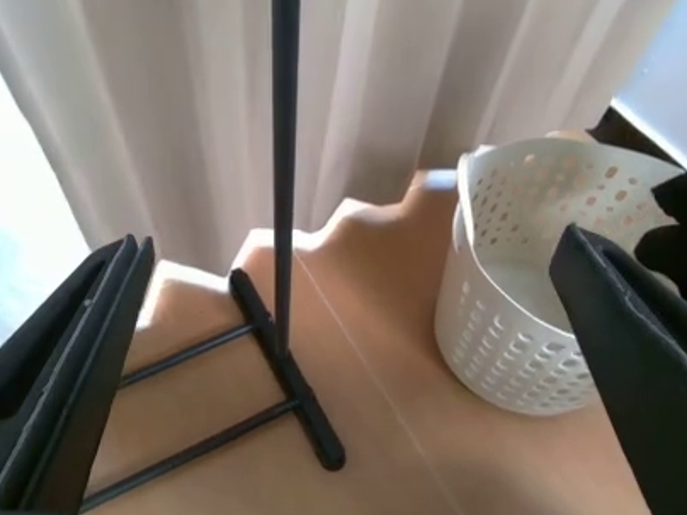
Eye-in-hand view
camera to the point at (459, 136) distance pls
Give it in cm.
118.5 cm
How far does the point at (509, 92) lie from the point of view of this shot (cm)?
114.2 cm
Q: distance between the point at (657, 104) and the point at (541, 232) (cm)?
46.3 cm
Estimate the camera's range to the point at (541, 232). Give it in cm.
108.1 cm
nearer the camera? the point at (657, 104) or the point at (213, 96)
the point at (213, 96)
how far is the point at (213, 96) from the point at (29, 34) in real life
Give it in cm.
24.8 cm
